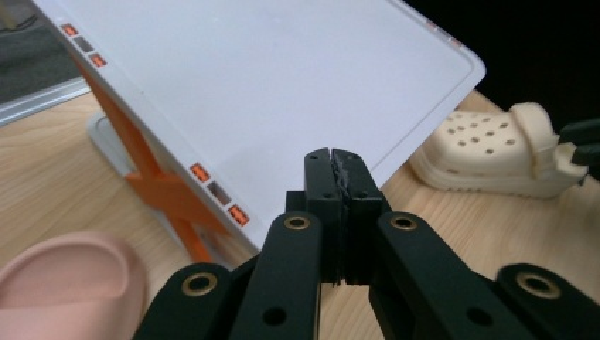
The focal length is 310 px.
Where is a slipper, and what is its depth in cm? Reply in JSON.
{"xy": [490, 152], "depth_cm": 36.3}
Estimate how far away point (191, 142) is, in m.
0.146
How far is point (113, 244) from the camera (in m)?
0.232
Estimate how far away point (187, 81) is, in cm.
16.4
